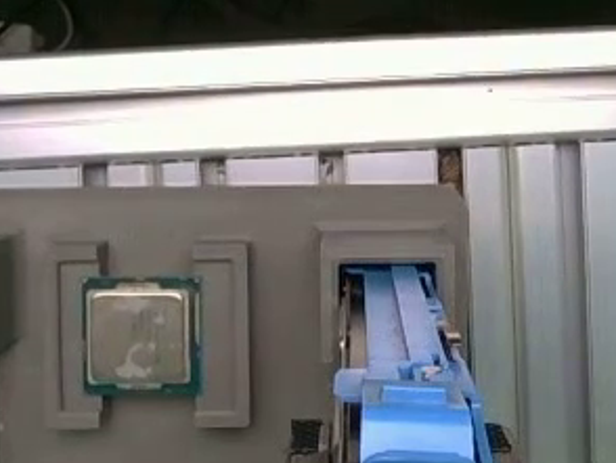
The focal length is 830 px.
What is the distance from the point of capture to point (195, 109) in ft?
0.923

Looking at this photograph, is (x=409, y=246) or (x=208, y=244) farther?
(x=208, y=244)

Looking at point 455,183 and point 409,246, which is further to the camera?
point 455,183

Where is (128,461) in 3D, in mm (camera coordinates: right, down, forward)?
(-59, 76, 289)

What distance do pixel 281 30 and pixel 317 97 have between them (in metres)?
0.849

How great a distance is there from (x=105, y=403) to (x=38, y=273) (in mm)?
48

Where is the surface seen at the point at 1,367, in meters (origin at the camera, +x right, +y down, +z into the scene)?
(-0.101, 0.044, 0.286)

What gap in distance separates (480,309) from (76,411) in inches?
5.40

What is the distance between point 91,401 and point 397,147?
0.425ft

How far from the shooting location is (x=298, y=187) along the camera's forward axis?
0.912 feet

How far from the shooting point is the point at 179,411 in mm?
285

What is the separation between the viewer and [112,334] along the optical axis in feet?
0.892

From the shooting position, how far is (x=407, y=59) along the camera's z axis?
27.4cm

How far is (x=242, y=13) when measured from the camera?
3.595ft

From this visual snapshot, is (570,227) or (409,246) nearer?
(409,246)

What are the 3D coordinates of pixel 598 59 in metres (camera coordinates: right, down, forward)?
(0.098, -0.058, 0.271)

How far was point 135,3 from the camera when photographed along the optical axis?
110.1 centimetres

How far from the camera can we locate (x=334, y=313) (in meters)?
0.256

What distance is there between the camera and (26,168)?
0.287 metres

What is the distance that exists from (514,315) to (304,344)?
72mm

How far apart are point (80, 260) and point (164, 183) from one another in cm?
3.7
